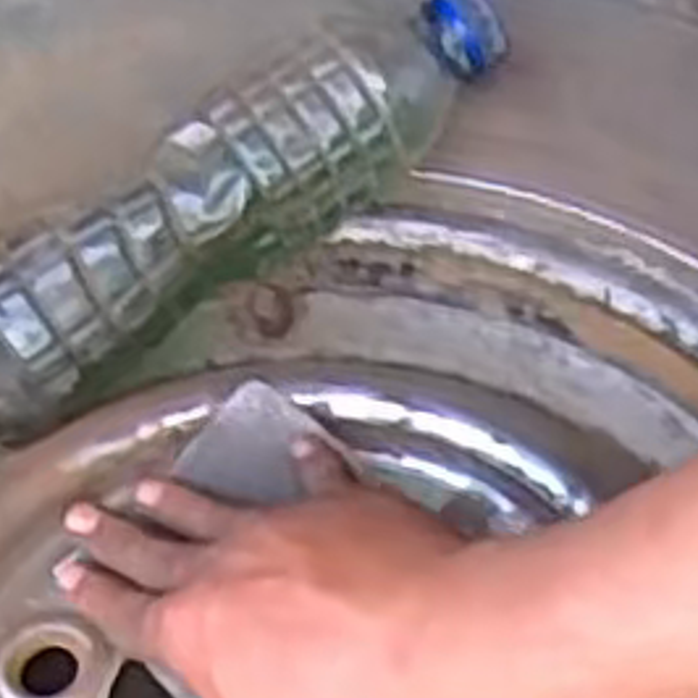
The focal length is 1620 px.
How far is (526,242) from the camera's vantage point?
0.61m

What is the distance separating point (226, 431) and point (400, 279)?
10.8 centimetres

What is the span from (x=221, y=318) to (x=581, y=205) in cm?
14.2

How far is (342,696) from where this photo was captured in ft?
1.38

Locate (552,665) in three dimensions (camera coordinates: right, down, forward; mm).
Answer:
(49, 76, 383)

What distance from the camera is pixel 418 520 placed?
0.46 metres

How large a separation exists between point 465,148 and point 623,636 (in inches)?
11.05

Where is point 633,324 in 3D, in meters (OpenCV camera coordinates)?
(0.104, -0.009, 0.590)

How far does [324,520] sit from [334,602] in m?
0.03

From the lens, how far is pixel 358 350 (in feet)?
2.06

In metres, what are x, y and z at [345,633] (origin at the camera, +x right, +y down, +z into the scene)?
(-0.001, 0.076, 0.427)

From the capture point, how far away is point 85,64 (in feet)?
2.03

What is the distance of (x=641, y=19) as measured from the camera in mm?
623

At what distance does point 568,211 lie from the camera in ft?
1.98

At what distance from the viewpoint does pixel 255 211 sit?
556mm

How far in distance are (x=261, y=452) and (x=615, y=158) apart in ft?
0.57

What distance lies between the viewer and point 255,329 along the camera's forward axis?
62.3cm
